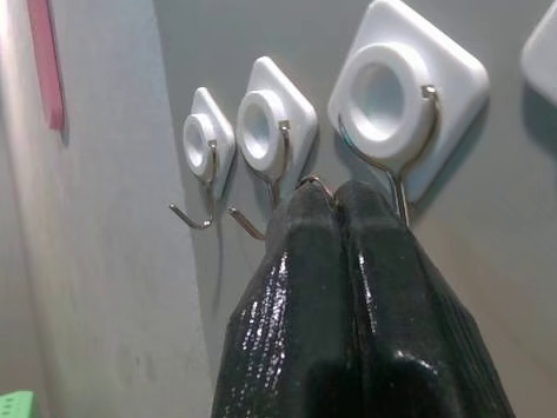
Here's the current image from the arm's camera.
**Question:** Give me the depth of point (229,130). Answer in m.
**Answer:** around 0.205 meters

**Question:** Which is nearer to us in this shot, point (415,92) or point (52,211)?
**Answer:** point (415,92)

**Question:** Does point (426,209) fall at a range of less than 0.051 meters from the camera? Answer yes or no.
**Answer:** no

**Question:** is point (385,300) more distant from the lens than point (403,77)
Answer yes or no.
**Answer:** no

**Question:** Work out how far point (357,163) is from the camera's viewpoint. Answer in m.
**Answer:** around 0.137 meters

